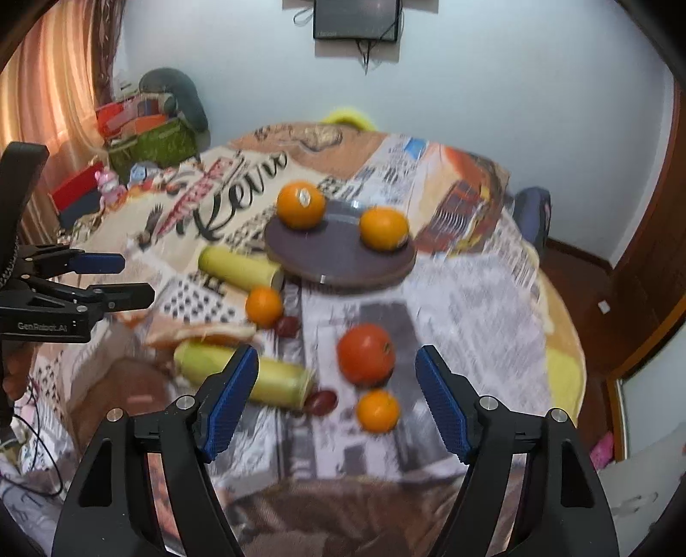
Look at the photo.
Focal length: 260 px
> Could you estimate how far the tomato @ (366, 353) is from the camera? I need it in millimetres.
It's about 198 millimetres away.
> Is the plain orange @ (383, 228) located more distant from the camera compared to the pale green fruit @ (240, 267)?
Yes
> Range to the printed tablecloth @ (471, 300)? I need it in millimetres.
Looks like 280 millimetres.
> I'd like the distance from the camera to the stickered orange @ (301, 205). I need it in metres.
0.317 metres or so.
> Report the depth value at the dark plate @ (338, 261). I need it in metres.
I'd say 0.315 metres.
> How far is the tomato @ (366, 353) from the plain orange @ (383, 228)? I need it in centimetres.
I'd say 17.0 centimetres.
